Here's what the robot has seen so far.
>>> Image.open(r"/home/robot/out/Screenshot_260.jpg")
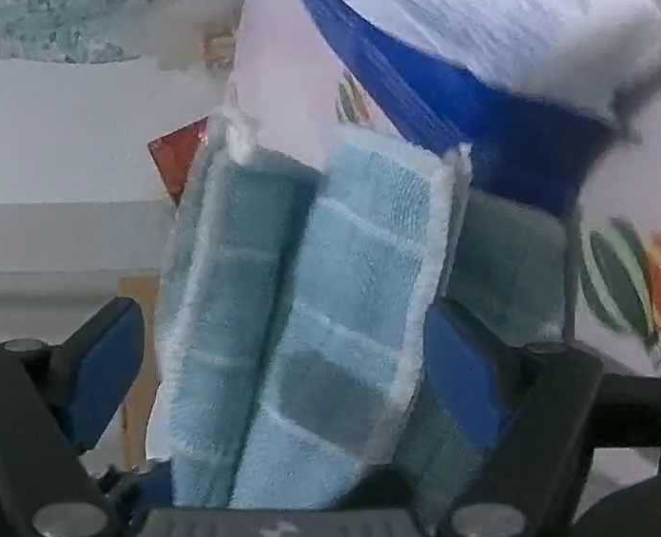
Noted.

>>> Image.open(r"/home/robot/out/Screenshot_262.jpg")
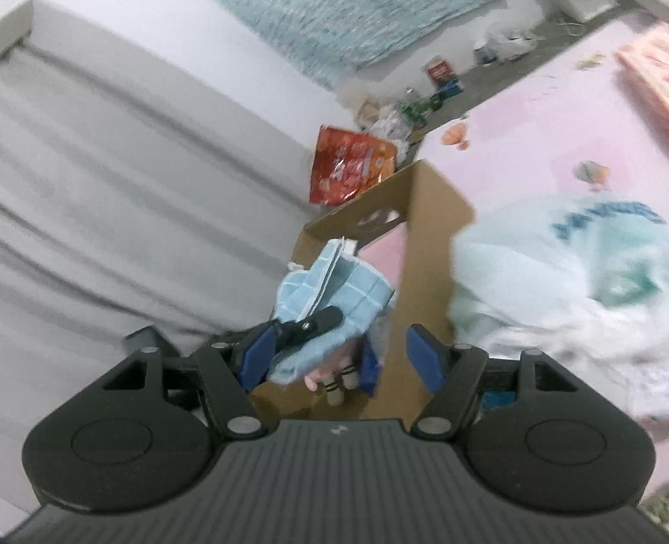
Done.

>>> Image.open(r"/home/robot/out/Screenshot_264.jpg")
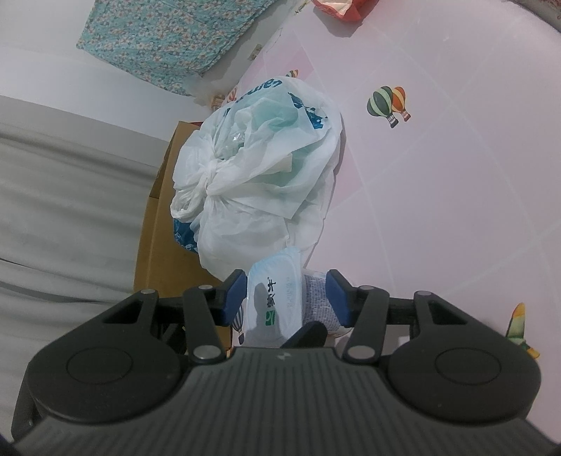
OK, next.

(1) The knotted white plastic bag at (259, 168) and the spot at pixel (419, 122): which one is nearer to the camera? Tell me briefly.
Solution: The spot at pixel (419, 122) is closest.
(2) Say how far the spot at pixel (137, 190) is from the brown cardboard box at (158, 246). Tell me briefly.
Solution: It comes to 1512 mm.
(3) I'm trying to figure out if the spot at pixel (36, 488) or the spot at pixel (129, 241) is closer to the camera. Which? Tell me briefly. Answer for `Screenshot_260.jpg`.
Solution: the spot at pixel (36, 488)
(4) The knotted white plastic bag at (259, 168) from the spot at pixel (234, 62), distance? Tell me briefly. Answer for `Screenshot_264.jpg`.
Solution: Around 1767 mm.
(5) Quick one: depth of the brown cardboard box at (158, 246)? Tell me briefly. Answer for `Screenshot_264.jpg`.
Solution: Maybe 330 mm.
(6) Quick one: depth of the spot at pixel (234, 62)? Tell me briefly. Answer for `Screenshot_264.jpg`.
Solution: The spot at pixel (234, 62) sits about 1563 mm away.
